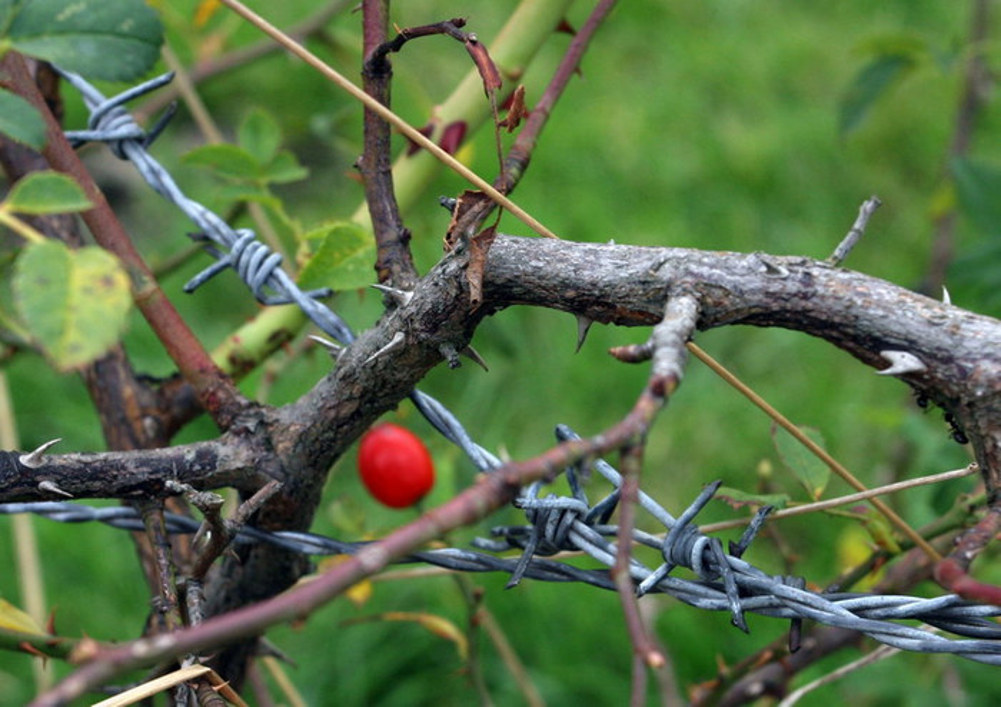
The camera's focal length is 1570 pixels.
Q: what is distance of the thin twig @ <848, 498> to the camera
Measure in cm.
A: The thin twig @ <848, 498> sits about 28.1 centimeters away.
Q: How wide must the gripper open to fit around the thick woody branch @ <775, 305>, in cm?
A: Around 1.1 centimeters, I'd say.
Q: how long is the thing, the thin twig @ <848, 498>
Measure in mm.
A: around 52 millimeters
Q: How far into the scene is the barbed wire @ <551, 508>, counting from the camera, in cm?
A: Estimated at 28.0 centimeters.
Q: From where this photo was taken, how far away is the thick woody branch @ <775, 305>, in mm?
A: Roughly 248 millimeters.
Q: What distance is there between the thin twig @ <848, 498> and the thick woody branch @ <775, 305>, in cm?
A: Somewhere around 5.1 centimeters.
